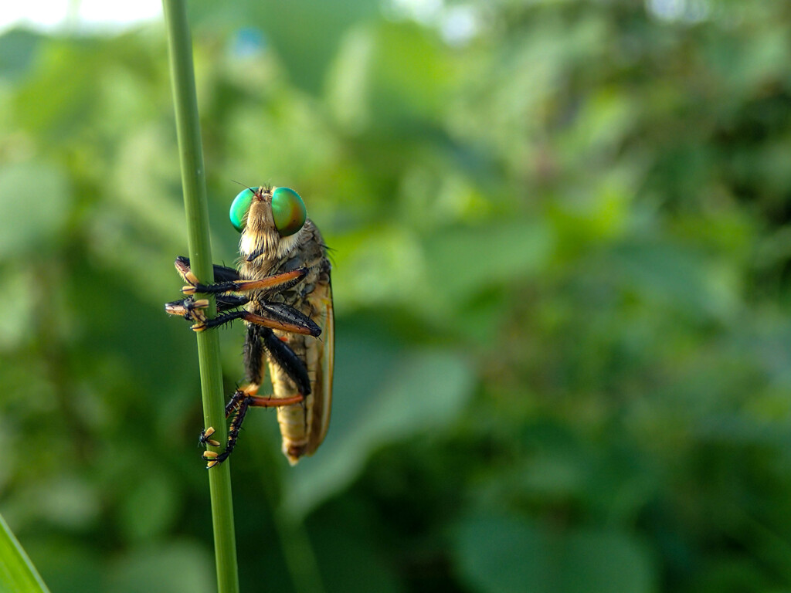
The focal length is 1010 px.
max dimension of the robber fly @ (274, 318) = 0.9 inches
